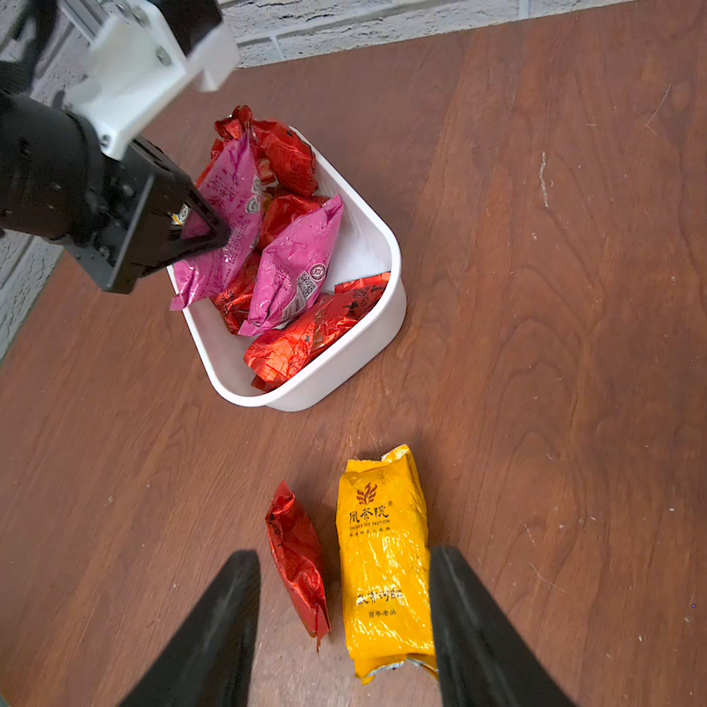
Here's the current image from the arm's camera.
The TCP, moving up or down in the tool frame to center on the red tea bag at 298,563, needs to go 0.120 m down.
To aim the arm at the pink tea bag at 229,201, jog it 0.095 m left and 0.046 m up.
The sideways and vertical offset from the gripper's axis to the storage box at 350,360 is 0.001 m left and 0.044 m down.
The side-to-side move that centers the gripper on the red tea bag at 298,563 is 0.031 m left.
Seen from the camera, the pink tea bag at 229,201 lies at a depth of 0.305 m.
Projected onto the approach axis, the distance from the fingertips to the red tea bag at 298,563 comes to 0.092 m.
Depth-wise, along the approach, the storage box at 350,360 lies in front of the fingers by 0.185 m.
